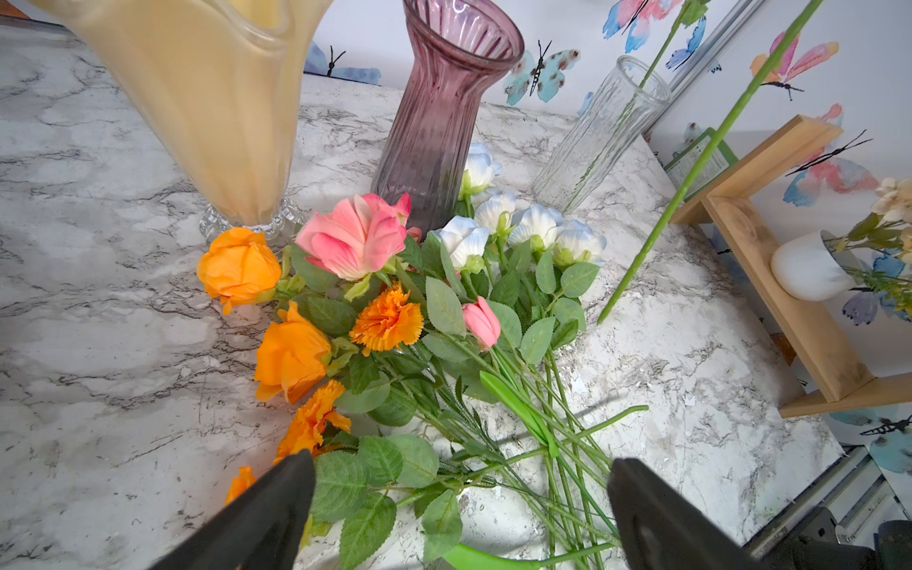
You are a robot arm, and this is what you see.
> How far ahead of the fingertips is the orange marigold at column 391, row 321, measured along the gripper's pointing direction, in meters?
~0.15 m.
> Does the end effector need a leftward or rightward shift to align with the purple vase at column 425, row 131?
Left.
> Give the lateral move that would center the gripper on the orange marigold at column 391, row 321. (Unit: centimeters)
5 cm to the left.
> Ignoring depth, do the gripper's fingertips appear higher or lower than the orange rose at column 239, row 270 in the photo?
Lower.
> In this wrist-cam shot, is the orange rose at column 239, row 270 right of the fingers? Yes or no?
No.
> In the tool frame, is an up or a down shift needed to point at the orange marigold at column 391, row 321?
Down.
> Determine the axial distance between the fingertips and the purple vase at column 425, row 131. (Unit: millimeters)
~255 mm.
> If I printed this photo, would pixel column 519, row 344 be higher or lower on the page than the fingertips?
Higher.
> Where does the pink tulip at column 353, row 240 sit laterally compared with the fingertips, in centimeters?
8 cm to the left.
